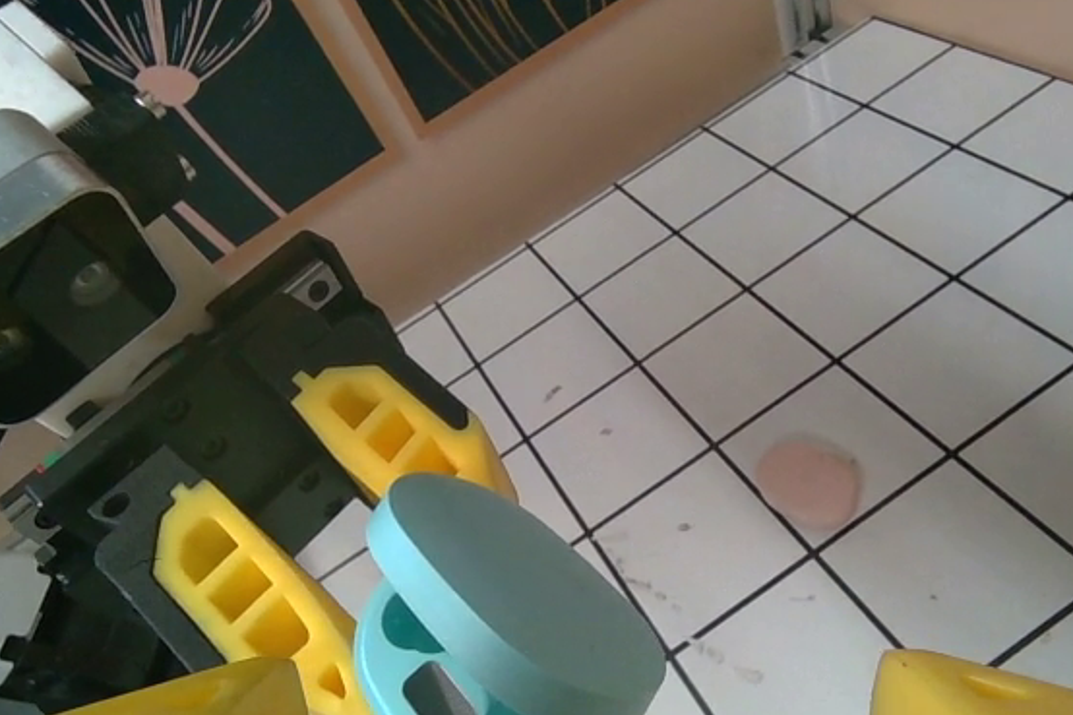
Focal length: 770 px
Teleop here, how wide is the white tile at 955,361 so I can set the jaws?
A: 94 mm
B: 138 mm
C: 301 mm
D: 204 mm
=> A
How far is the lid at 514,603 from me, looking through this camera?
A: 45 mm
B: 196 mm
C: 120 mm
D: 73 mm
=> C
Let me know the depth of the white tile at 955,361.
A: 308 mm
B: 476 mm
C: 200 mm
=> B
